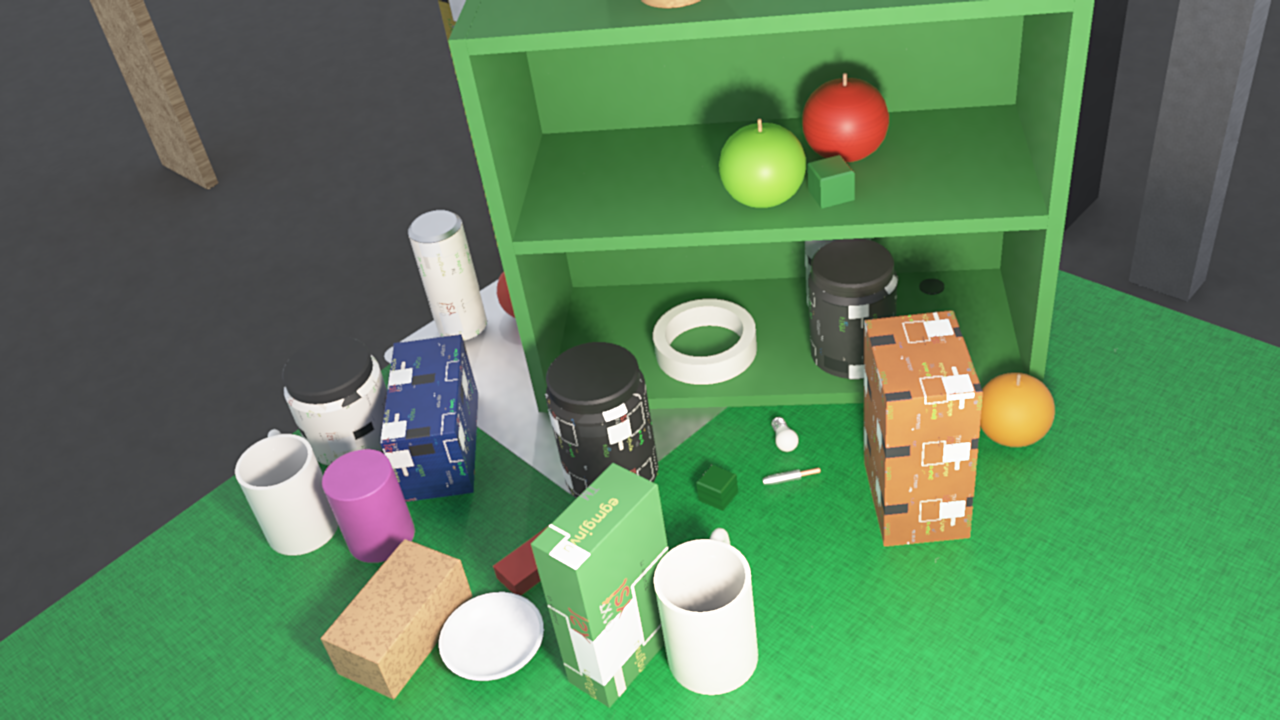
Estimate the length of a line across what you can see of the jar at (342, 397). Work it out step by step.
Actual span ≈ 8.5 cm
Opposite edges: (293, 414), (384, 384)
Span in the image = √((384 − 293)² + (414 − 384)²) = 96 px
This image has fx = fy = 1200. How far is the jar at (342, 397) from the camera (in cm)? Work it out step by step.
Distance from the camera = focal length × actual span / span in the image = 1200 × 8.5 / 96 = 106.2 cm
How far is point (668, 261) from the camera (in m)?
1.245
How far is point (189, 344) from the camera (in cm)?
285.2
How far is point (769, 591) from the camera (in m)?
0.965
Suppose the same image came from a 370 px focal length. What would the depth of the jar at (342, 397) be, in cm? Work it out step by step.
Distance from the camera = focal length × actual span / span in the image = 370 × 8.5 / 96 = 32.8 cm
